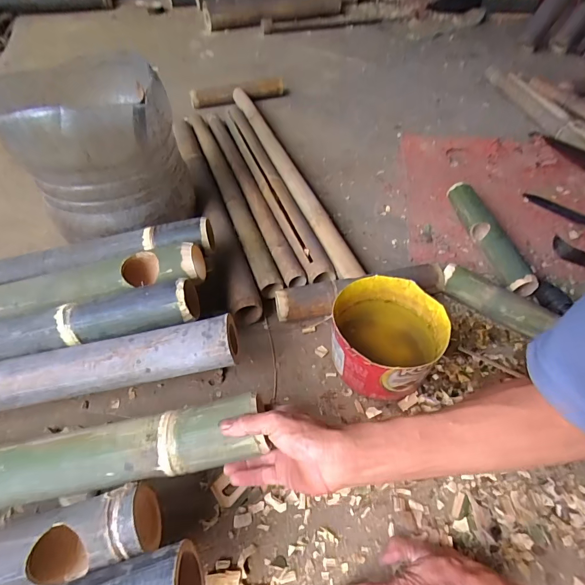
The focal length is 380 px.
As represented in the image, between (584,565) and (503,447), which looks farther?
(584,565)

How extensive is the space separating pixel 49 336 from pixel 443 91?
111.0 cm

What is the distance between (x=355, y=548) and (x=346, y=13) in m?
1.558

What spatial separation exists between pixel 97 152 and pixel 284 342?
375mm

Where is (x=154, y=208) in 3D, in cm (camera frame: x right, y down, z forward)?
(-22.0, -13.4, 61.1)

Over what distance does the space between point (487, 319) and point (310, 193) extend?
40.1 cm

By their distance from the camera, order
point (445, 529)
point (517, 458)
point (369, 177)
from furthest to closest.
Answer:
point (369, 177)
point (445, 529)
point (517, 458)

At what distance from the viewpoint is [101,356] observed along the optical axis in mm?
443

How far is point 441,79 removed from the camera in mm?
1090

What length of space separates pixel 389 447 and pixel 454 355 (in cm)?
29.6

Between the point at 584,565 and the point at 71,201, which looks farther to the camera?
the point at 71,201

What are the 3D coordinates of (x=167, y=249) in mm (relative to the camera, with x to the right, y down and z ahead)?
(-170, -58, 519)

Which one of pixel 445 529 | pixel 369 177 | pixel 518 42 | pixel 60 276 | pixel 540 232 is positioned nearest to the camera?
pixel 445 529

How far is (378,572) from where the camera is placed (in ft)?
1.335

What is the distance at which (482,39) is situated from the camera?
1.208m

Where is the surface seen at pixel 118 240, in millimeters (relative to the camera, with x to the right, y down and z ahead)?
(-257, -77, 566)

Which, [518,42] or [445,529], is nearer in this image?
[445,529]

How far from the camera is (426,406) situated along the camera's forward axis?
515mm

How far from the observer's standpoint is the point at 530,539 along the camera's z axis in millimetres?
413

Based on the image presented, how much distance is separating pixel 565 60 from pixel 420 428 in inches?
54.60

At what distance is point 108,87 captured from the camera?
0.659 m

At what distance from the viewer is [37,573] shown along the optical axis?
36.4cm

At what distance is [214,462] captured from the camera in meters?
0.381
